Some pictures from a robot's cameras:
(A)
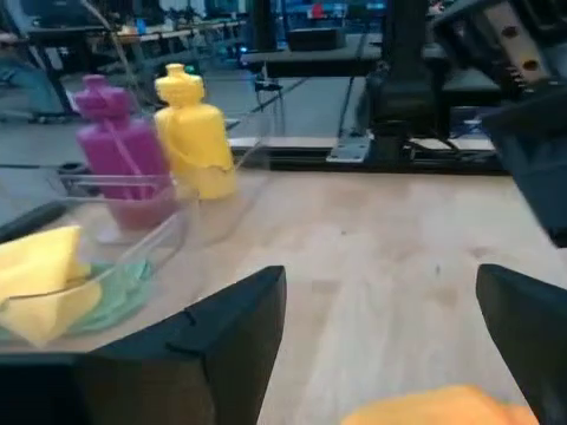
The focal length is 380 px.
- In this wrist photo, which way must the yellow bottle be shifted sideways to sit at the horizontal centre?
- Right
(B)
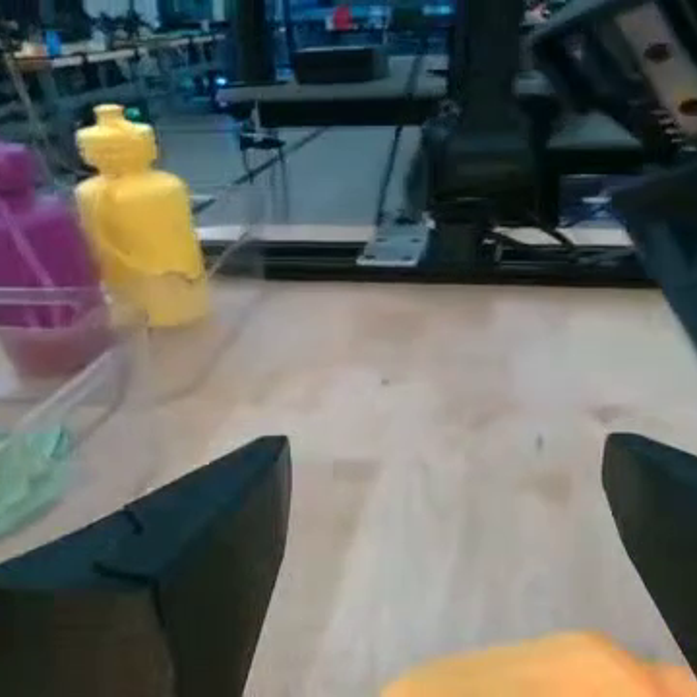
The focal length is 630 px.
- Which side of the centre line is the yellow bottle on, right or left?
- Left
